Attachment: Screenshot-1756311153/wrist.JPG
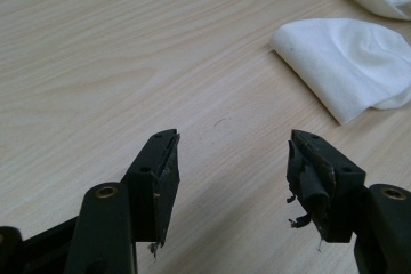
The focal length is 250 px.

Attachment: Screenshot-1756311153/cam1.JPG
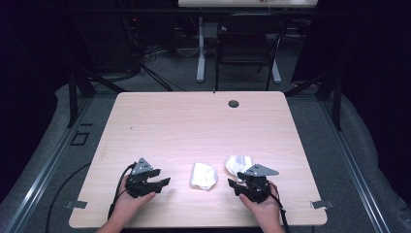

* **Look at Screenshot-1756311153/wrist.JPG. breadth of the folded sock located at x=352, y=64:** 9 centimetres
